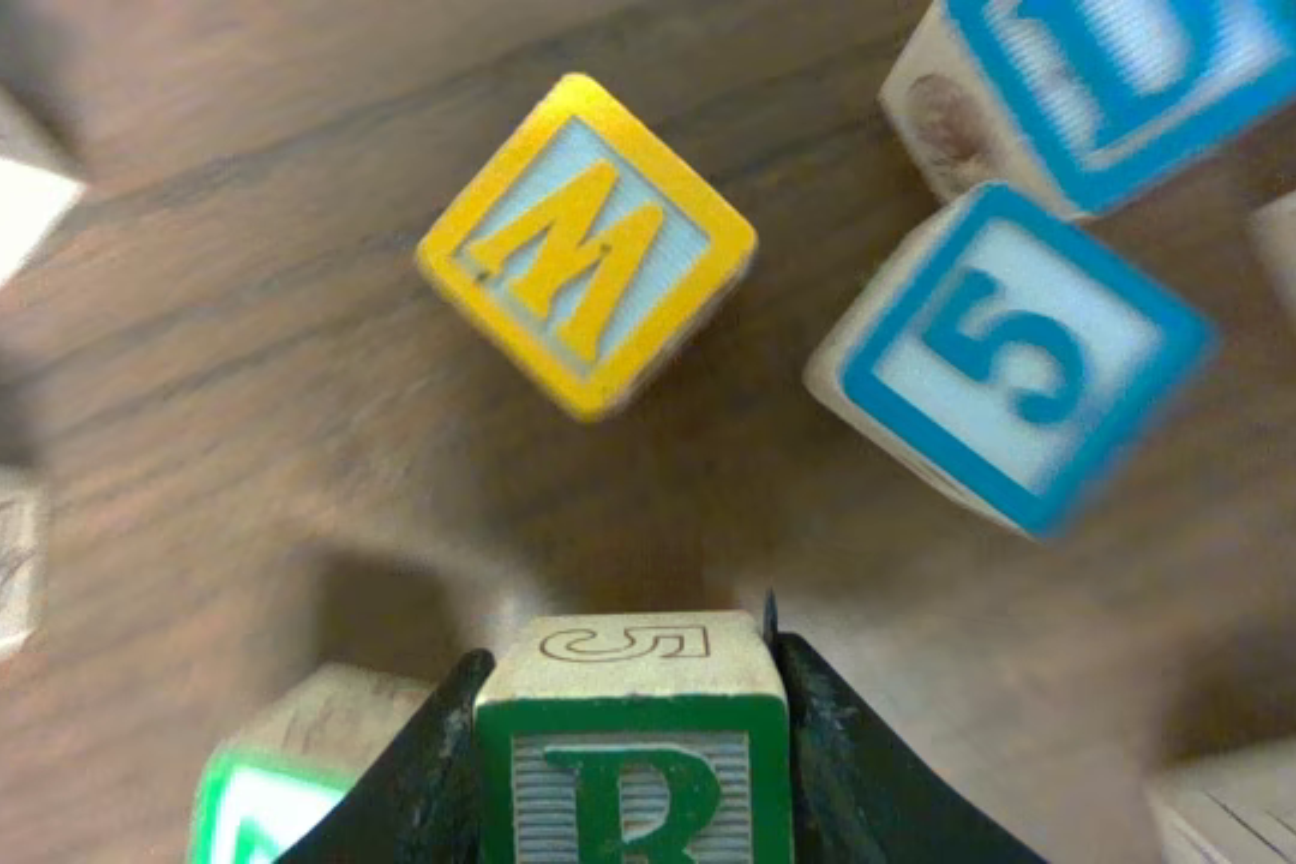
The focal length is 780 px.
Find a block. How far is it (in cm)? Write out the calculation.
Location: (584, 253)
Opposite edges: (489, 160), (683, 340)
Size in pixels = sqrt((683 - 489)**2 + (340 - 160)**2) = 265 px
True size ~ 3.1 cm
Depth = focal length * true size / size in pixels = 780 * 3.1 / 265 = 9.1 cm
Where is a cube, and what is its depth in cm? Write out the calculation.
Location: (632, 709)
Opposite edges: (476, 738), (788, 738)
Size in pixels = 788 - 476 = 312 px
True size ~ 3.1 cm
Depth = focal length * true size / size in pixels = 780 * 3.1 / 312 = 7.8 cm
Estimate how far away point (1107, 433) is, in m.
0.09
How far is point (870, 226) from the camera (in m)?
0.12
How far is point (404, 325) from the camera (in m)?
0.13
